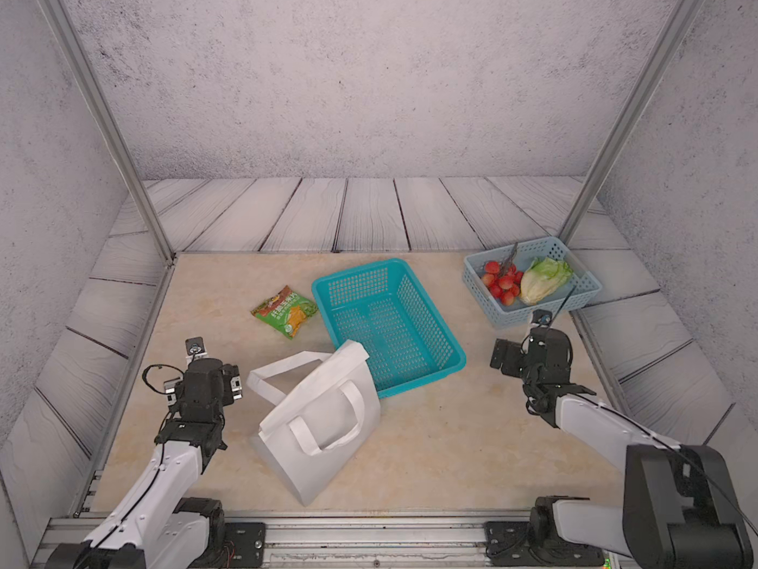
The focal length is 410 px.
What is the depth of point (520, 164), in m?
1.053
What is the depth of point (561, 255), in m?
1.149
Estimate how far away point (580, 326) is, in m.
1.095
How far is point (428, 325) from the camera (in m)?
0.989
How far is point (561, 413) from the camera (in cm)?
62.6
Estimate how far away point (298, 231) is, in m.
1.216
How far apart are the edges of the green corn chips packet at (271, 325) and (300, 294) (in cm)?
11.0
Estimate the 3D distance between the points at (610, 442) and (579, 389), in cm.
14.6
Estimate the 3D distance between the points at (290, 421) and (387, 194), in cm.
67.2
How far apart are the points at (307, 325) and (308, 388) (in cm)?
38.3
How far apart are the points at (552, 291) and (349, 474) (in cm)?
69.5
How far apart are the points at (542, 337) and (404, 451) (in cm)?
37.4
